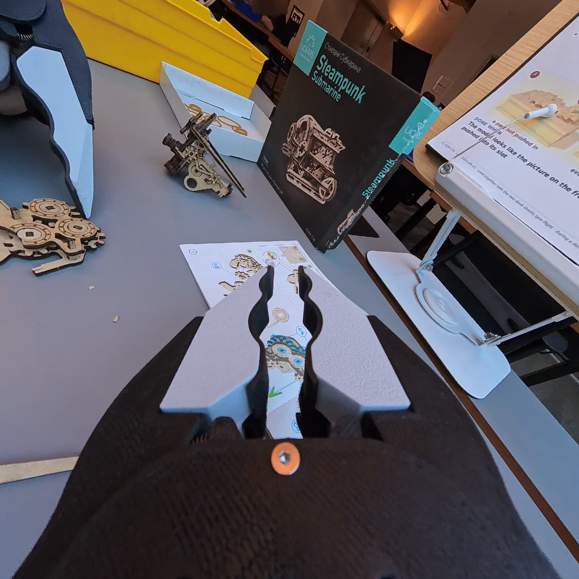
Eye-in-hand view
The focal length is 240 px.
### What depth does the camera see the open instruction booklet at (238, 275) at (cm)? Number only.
21.7

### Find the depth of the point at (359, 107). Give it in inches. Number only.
9.3

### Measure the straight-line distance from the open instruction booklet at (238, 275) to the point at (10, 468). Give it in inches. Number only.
6.3

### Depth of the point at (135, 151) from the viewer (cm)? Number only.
26.2

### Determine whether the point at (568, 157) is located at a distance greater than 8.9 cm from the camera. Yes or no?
yes

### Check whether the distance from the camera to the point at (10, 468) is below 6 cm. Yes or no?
no

